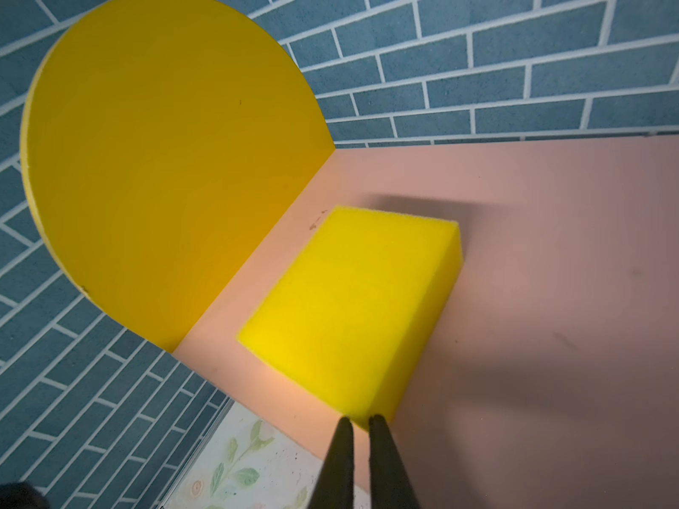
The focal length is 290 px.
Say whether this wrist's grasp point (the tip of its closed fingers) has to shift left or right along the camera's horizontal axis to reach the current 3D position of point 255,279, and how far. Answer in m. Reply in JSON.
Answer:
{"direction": "left", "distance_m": 0.059}

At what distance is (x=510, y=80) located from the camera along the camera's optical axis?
33.8 cm

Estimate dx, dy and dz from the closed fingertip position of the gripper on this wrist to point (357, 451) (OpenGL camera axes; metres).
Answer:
(0.002, -0.016, -0.015)

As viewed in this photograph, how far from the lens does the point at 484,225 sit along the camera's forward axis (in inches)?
5.91

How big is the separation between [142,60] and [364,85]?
0.360 m

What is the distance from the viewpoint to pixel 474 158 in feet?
0.623

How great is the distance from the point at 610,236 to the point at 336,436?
13.9 cm

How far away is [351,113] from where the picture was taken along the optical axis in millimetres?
496

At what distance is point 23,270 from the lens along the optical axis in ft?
1.332

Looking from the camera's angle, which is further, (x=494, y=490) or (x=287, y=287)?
(x=287, y=287)

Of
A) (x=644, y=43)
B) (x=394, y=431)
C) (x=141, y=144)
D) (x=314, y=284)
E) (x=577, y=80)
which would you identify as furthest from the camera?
(x=577, y=80)

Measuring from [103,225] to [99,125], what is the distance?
0.043m

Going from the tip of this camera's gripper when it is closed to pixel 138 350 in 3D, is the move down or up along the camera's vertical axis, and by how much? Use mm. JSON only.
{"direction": "down", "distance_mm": 107}

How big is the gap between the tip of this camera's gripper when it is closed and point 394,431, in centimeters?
2.2

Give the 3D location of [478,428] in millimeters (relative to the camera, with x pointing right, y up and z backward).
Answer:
(48, -57, -95)

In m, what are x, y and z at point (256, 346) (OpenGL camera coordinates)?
(-0.034, -0.036, -0.120)

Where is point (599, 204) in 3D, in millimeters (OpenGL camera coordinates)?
(127, 23, -133)

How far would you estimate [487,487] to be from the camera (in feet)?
0.276

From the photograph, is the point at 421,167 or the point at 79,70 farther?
the point at 421,167

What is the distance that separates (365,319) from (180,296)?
0.412 feet

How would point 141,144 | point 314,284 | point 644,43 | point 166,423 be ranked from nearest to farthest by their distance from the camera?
point 314,284 → point 141,144 → point 644,43 → point 166,423

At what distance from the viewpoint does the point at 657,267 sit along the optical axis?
0.105m

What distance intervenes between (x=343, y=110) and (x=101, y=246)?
0.437 m

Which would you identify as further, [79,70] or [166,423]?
[166,423]

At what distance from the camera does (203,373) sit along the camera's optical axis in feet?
0.517

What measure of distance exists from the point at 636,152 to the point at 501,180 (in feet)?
0.213

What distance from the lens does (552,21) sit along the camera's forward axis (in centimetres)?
28.4
